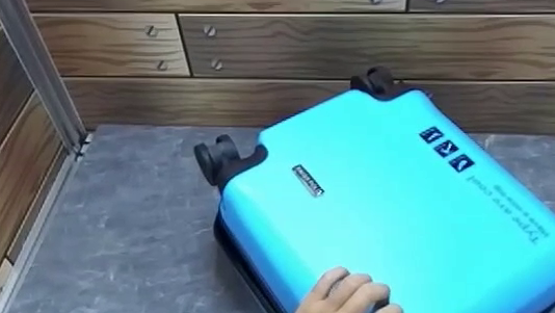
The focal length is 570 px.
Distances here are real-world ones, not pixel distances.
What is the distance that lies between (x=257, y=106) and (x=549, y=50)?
0.50 meters

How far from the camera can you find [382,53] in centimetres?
89.6

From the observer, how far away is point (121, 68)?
98.5 cm

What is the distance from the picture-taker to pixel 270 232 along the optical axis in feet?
2.05

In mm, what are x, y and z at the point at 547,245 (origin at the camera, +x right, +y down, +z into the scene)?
(288, 94, 575)

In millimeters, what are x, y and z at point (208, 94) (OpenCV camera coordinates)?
(-119, -109, 1012)

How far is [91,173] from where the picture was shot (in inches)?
39.30

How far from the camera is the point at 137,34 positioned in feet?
3.06

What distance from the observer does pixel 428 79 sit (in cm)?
92.5

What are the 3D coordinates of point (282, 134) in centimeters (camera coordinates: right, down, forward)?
(0.7, -2.7, 70.6)

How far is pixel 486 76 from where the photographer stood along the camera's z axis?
914mm

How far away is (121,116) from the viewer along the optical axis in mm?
1071

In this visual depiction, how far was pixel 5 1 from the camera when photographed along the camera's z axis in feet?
2.92
